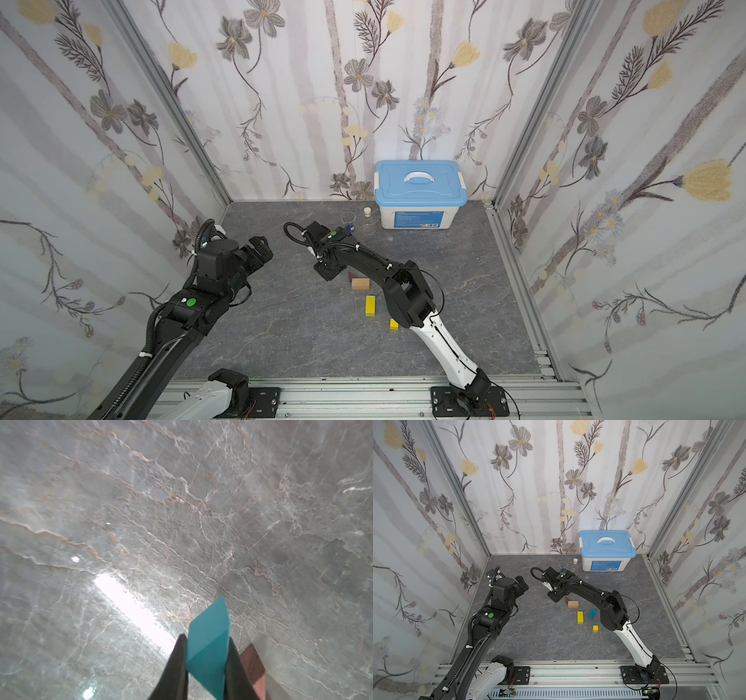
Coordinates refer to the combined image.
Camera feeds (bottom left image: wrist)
proximity winner the point at <177, 666> vs the point at <286, 541>: point at <177, 666>
sensor-to-point at <120, 491> distance (mm): 120
measured depth of the point at <303, 652> (mm): 140
depth separation the point at <274, 440> to the point at <51, 646> (mm): 33
the point at <274, 440> distance from the point at <286, 541> (mm): 73
the point at <331, 605> distance from lens (mm): 132
real distance the point at <303, 652> to the point at <120, 491> (mm): 205
